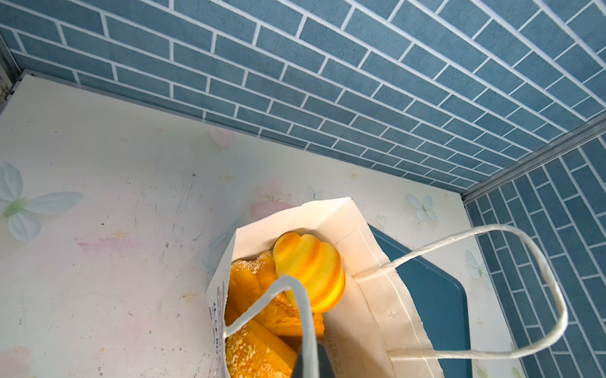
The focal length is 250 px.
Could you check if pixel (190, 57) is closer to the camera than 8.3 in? no
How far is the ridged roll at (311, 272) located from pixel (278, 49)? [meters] 0.375 m
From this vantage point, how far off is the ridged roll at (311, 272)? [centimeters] 21.4 cm
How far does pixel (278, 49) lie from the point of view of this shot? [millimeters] 449 mm
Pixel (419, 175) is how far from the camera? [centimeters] 79.1 cm
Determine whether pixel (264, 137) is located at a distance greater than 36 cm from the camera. yes
